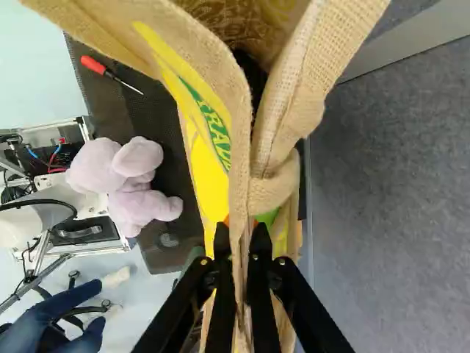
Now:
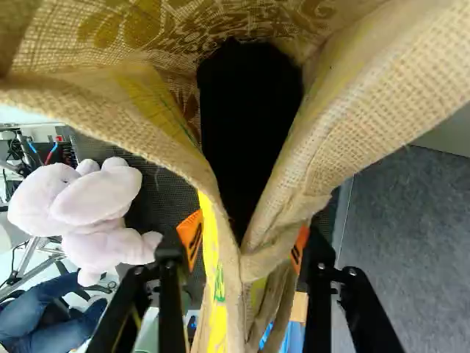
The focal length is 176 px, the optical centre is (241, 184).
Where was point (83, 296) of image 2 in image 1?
[75, 322]
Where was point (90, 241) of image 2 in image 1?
[133, 197]
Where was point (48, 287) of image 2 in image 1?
[45, 305]
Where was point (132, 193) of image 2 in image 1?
[160, 158]
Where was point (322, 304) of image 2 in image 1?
on the gripper
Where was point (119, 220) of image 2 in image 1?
[149, 185]
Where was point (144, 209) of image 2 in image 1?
[163, 178]
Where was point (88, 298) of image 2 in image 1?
[81, 324]
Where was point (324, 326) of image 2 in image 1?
on the gripper
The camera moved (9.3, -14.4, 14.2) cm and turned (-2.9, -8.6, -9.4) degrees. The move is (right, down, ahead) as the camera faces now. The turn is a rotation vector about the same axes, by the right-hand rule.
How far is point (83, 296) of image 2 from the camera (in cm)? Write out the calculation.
Same point in image 1: (75, 322)
Lens distortion: too large to triangulate
Depth by eye ≈ 156.0 cm
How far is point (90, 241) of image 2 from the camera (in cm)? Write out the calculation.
Same point in image 1: (133, 197)
Lens distortion: small
With the camera's turn undone = (133, 197) rotated by (2.9, 8.6, 9.4) degrees = (167, 173)
Shift in x = 167 - 90 = 77 px
Pixels from centre = 167 - 241 = -74 px
Depth = (focal length · move right - pixels from centre · move ahead) / shift = (176 · 9.3 - (-74) · 14.2) / 77 = (1636.8 - (-1050.8)) / 77 = 2687.6 / 77 = 34.9 cm
